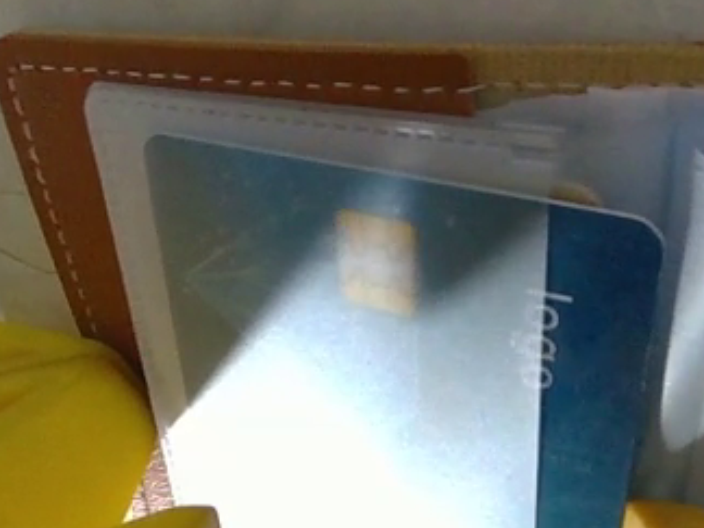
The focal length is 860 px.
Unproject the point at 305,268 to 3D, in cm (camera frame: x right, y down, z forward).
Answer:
(-0.5, 0.0, 9.0)

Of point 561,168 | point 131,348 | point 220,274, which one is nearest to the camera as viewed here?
point 561,168

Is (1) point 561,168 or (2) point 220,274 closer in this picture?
(1) point 561,168

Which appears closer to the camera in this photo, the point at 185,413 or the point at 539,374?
the point at 539,374

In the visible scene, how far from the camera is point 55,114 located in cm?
9.9

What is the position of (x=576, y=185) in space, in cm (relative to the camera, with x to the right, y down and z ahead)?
(2.0, -0.7, 7.5)

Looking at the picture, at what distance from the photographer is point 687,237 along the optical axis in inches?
2.96

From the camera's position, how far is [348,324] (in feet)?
0.297

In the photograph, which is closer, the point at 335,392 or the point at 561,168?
the point at 561,168

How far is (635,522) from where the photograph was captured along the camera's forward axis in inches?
3.33

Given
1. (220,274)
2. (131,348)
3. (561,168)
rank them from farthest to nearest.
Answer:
(131,348)
(220,274)
(561,168)

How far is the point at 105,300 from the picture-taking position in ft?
0.371

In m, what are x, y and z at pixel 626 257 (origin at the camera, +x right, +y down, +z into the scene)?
(0.024, -0.001, 0.073)

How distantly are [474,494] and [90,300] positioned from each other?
0.185 ft

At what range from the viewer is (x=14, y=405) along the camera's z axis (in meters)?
0.106

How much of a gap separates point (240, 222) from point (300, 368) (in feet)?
0.060

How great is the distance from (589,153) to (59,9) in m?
0.064

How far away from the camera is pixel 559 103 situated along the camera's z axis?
0.247 ft

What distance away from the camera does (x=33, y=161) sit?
106mm

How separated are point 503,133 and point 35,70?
0.180ft

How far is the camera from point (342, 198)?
0.083 metres
